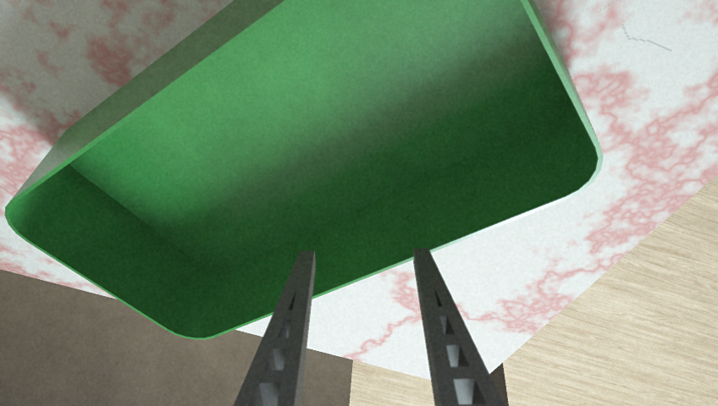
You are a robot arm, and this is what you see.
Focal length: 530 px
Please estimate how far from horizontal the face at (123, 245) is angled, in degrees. 90
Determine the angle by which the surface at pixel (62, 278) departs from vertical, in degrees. 90
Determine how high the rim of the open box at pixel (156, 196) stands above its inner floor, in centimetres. 4.7
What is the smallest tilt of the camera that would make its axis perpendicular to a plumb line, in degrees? 46
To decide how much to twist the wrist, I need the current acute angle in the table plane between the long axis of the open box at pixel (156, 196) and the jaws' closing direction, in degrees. 34
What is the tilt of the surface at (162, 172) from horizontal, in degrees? 0
